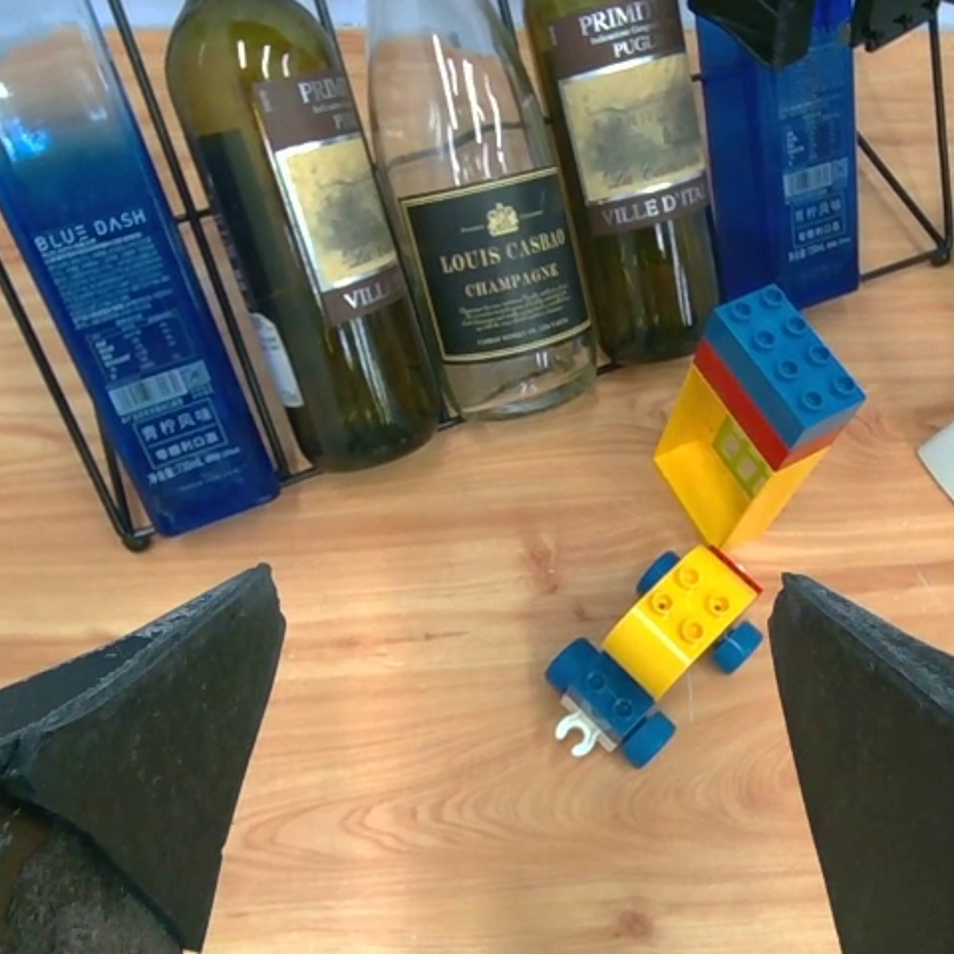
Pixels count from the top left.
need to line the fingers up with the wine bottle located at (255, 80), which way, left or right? left
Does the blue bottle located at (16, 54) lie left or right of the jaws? left
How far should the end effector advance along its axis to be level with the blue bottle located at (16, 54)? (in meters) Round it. 0.24 meters
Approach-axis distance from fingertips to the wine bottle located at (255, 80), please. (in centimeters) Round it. 27 centimeters
